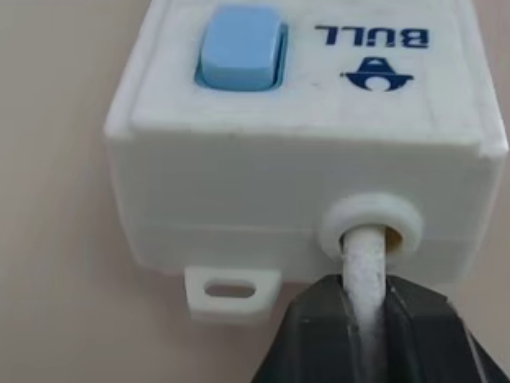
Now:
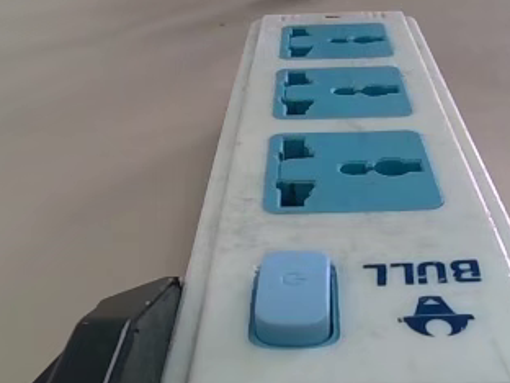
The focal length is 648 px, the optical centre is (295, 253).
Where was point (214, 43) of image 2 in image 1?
out of view
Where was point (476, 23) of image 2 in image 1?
out of view
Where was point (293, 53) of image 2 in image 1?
out of view
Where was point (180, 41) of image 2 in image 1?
out of view
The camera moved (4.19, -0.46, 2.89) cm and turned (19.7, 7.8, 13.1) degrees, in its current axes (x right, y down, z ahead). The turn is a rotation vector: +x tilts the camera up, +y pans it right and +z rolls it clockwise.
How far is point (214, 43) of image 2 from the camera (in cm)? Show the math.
Same point in image 1: out of view, so can't triangulate
Estimated depth ≈ 30.9 cm
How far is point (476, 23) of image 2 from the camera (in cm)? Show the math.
Same point in image 1: out of view, so can't triangulate
Estimated depth ≈ 31.1 cm
